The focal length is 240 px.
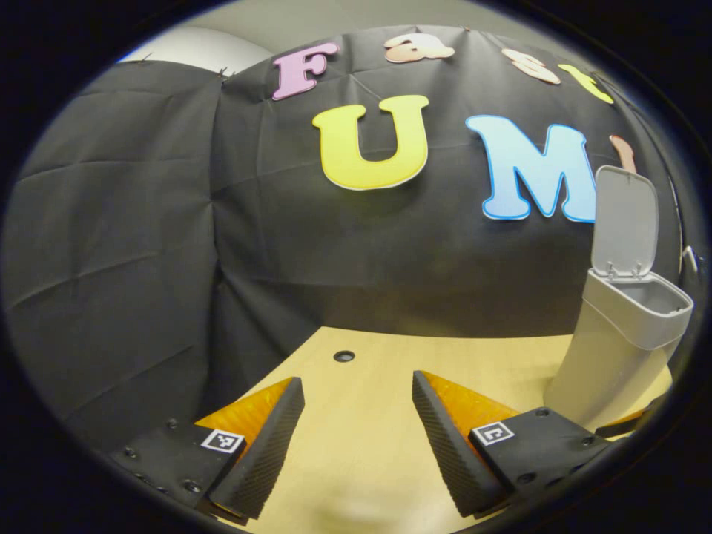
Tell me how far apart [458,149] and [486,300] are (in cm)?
44.6

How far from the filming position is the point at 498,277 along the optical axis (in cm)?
51.8

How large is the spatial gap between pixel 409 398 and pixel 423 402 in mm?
381

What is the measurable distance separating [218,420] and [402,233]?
56.6 centimetres

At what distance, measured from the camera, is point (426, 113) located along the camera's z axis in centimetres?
50.5

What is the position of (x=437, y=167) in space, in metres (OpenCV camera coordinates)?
(0.205, -0.281, 0.522)

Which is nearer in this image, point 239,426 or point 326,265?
point 239,426

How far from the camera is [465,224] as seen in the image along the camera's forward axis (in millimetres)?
525

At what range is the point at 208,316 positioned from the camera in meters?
0.762

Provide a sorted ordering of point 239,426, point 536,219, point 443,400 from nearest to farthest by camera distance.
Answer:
point 239,426, point 443,400, point 536,219

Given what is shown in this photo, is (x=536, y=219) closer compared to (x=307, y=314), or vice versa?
(x=536, y=219)

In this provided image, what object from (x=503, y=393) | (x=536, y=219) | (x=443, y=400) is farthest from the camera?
(x=536, y=219)

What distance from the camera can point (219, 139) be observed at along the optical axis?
0.747 metres

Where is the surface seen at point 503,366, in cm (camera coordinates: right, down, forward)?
(36.7, 27.4, 45.6)

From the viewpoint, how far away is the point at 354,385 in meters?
0.467

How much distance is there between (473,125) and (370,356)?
74.8cm

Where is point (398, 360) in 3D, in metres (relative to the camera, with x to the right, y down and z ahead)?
(0.108, 0.266, 0.547)

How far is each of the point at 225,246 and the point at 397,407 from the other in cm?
81.3

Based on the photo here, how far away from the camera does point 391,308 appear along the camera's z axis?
0.630 m

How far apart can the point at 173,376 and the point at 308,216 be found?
2.558 ft

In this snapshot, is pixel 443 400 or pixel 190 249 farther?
pixel 190 249

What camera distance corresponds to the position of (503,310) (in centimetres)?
53.0

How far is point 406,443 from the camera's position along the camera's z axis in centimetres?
29.0
